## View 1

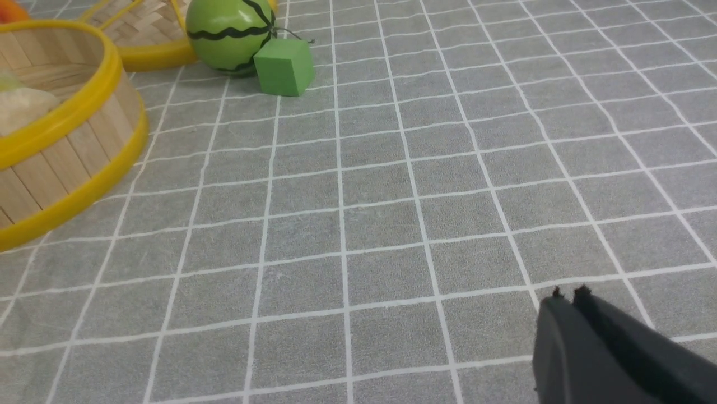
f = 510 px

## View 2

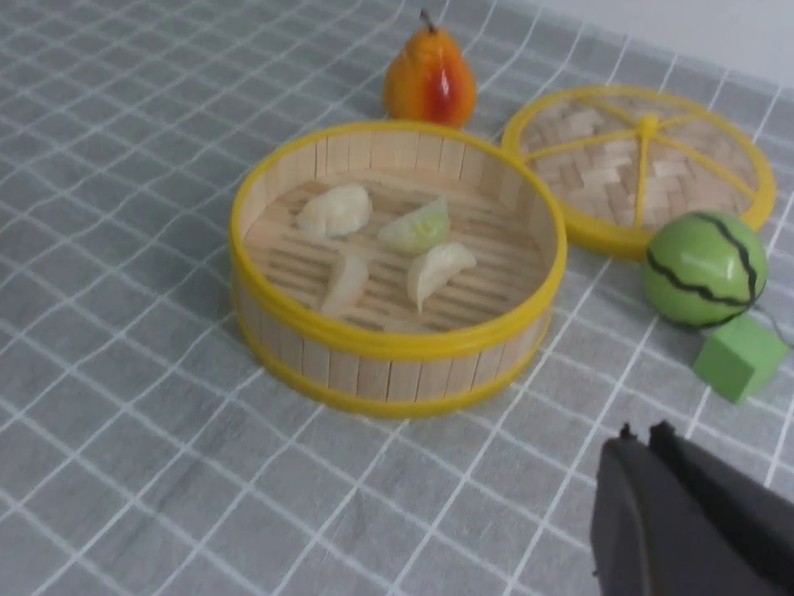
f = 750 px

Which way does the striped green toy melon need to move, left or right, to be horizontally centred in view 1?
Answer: right
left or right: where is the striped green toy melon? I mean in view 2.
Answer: right
